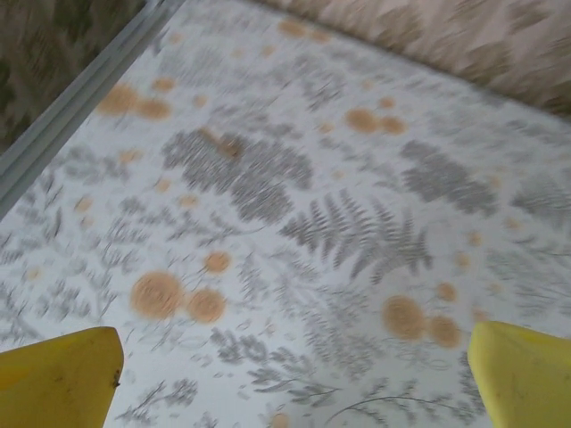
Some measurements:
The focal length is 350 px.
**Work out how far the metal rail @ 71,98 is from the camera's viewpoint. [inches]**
14.7

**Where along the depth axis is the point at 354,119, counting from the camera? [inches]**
16.8

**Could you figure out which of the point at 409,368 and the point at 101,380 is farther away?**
point at 409,368

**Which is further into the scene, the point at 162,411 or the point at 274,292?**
point at 274,292

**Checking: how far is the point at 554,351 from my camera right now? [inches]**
2.9

